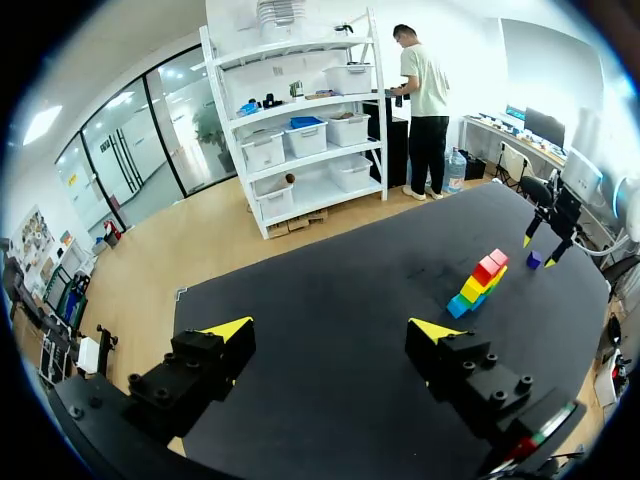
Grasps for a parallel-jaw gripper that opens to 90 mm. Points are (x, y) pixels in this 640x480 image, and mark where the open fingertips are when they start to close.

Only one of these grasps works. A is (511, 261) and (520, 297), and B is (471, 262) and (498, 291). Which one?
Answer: B

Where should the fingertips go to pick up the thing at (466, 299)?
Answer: [[465, 269], [505, 281]]

